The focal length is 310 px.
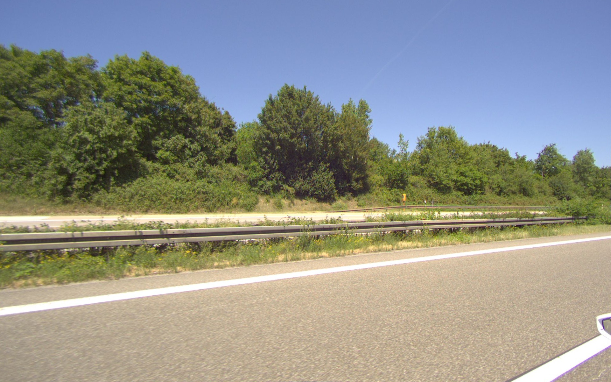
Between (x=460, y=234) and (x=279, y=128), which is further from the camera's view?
(x=279, y=128)

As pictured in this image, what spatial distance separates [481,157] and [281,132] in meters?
41.5

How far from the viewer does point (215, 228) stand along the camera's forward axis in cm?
743

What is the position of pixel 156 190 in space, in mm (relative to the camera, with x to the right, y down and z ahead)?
(-12780, -197, 26472)

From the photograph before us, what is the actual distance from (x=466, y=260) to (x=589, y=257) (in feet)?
12.0

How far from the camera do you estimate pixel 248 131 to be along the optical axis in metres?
42.1

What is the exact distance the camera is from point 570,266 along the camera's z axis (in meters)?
6.91

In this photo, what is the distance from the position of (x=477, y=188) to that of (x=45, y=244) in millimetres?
56173

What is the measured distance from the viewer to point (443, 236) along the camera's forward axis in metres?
10.8

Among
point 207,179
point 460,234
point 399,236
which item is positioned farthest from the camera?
point 207,179

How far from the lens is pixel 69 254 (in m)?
6.61

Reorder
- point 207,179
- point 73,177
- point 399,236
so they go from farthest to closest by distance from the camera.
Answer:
1. point 207,179
2. point 73,177
3. point 399,236

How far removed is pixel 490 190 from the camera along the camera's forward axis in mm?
55012

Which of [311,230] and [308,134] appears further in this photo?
[308,134]

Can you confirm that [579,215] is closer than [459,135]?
Yes

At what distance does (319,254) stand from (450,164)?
4831 centimetres

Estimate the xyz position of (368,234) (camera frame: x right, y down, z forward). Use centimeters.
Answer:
(206, 133, 1060)

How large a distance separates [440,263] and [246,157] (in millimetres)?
29034

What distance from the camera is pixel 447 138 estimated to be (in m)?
54.8

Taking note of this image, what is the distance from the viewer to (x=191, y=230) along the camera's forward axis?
7.20 metres

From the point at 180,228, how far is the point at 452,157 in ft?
162

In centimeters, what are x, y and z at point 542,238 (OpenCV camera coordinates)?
(862, 159, 1151)

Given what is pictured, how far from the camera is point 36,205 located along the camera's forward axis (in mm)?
22296
